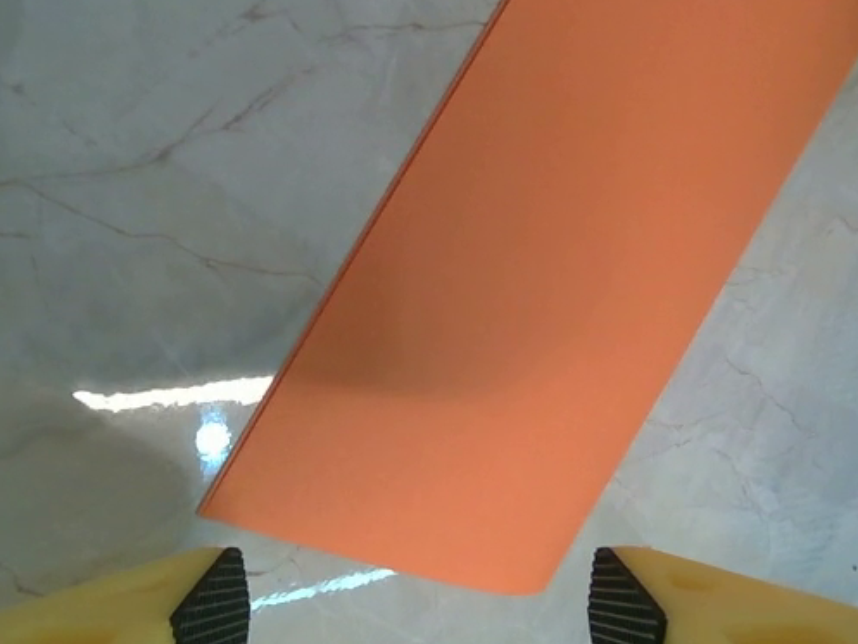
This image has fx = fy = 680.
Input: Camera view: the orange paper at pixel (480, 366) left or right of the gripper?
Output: Right.
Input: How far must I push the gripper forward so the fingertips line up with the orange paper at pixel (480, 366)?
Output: 3.5 centimeters.
